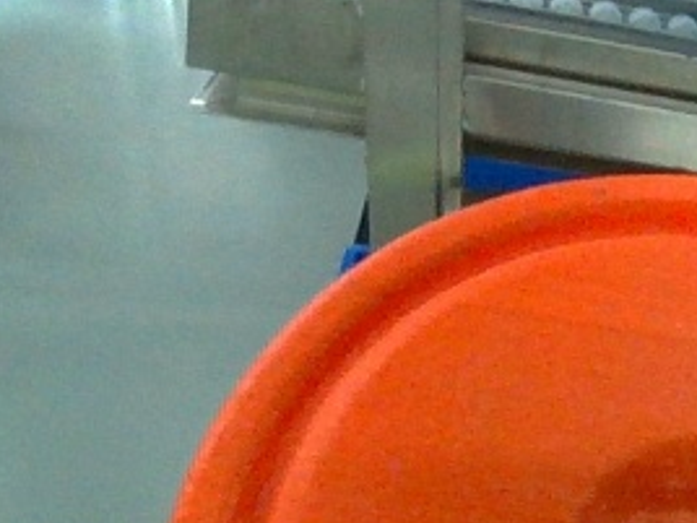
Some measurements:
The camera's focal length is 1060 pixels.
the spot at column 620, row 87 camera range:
0.749 m
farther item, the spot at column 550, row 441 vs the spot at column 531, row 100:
the spot at column 531, row 100
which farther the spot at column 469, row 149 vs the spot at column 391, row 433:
the spot at column 469, row 149
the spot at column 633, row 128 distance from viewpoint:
0.720 m
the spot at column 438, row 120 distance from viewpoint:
0.724 m
